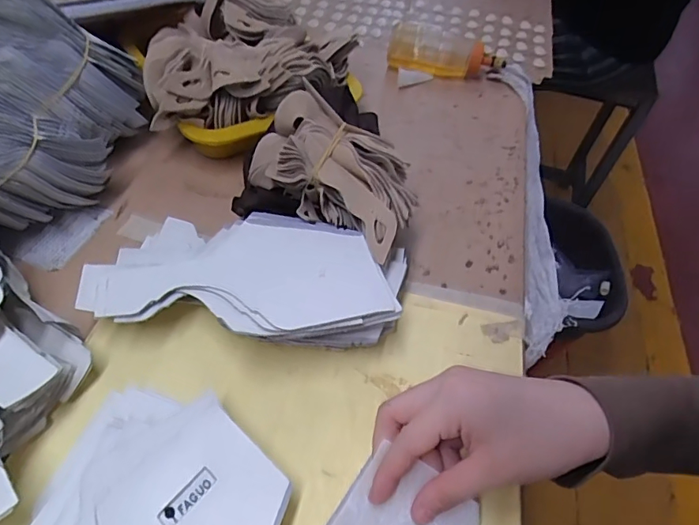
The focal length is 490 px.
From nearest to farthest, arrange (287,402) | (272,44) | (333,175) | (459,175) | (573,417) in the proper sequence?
(573,417) → (287,402) → (333,175) → (272,44) → (459,175)

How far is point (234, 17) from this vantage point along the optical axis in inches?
19.61

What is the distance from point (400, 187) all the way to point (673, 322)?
1.302 m

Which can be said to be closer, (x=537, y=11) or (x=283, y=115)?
(x=283, y=115)

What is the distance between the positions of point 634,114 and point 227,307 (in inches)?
47.04

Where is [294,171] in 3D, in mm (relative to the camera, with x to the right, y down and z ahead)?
(-44, -73, 390)

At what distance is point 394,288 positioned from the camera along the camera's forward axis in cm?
37.3

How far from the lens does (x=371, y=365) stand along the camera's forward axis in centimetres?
36.5

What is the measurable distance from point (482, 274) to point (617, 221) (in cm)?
159.9

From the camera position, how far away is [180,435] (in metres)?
0.296

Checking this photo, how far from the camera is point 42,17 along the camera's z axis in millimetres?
386

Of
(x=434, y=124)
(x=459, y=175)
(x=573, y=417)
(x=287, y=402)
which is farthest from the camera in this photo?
(x=434, y=124)

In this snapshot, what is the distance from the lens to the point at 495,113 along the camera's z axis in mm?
570

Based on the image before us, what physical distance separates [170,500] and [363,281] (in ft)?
0.596

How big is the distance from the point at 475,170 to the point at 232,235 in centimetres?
26.5

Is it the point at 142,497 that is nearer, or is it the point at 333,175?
the point at 142,497

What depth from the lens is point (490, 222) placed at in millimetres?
464

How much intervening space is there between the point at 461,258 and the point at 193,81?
0.286 m

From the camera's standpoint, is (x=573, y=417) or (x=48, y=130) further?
(x=48, y=130)

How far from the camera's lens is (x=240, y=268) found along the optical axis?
35.4cm

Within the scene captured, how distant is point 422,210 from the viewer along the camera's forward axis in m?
0.467

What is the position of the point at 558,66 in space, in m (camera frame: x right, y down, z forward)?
(0.441, -0.413, 1.042)

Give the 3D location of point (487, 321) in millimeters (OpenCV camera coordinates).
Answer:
(110, 47, 396)
